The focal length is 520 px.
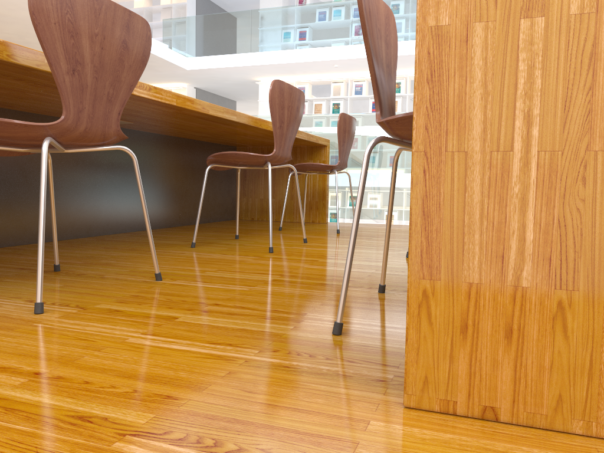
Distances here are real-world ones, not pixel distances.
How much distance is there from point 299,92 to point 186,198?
135 cm

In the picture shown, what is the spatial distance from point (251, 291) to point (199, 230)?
1746 millimetres

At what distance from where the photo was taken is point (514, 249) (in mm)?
585

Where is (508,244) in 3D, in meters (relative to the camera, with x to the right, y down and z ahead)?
(0.23, 0.02, 0.59)

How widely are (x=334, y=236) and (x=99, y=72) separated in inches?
69.2

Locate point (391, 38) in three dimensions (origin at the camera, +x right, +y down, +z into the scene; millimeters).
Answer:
(211, -440, 1225)

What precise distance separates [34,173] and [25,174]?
0.05 m

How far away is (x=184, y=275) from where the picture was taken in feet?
5.04

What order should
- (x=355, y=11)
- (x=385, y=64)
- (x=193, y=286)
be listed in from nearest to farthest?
(x=385, y=64) < (x=193, y=286) < (x=355, y=11)

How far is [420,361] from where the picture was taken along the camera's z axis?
2.07 feet

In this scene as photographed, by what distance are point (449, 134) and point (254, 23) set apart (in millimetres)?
9250

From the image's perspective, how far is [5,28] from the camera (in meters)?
7.76

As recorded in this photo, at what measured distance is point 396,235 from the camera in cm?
297

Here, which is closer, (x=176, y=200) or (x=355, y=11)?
(x=176, y=200)

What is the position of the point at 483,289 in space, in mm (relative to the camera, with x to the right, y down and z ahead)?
(208, 72, 599)

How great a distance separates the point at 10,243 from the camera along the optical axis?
2.14 metres

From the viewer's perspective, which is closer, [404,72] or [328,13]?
[328,13]

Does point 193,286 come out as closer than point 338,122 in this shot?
Yes

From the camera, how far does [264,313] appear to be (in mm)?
1100

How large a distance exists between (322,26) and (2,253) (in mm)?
7746

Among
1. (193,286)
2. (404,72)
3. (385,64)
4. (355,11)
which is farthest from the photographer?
(404,72)

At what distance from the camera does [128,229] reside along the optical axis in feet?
9.31

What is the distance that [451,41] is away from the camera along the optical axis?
0.59 meters
